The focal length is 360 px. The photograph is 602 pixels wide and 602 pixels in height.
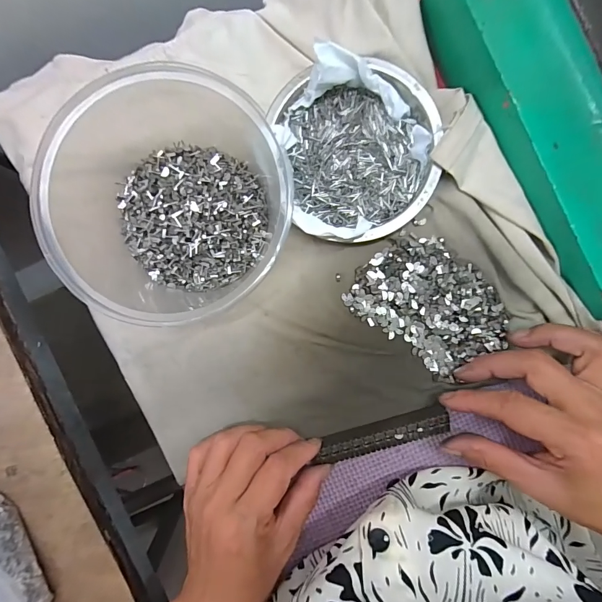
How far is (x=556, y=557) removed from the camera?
228 mm

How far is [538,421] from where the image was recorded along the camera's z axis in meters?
0.204

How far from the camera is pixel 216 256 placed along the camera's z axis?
257mm

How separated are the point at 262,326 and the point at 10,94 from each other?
26.0 cm

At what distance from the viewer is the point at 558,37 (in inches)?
8.29

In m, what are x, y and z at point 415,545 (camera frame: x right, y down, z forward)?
(0.067, 0.143, 0.209)

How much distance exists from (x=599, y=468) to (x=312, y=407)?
0.168 meters

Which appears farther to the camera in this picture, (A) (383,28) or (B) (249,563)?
(A) (383,28)

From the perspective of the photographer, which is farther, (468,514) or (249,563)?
(468,514)

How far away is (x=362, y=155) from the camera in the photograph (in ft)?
0.846

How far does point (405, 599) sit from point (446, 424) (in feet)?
0.351

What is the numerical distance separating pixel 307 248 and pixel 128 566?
25.8cm

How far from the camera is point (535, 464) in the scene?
0.219 m

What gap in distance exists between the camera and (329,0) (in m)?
0.252

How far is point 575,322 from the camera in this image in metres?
0.241

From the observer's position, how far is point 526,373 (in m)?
0.217

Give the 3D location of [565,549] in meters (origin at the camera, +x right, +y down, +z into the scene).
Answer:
(0.241, 0.226, 0.327)

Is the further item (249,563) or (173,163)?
(173,163)

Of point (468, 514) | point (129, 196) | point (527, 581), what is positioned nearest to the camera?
point (527, 581)

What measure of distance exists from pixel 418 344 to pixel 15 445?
284mm

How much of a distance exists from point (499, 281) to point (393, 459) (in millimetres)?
152

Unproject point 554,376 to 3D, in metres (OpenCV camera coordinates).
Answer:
(0.148, 0.044, 0.209)

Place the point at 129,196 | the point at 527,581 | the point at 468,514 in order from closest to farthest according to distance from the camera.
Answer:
the point at 527,581
the point at 468,514
the point at 129,196
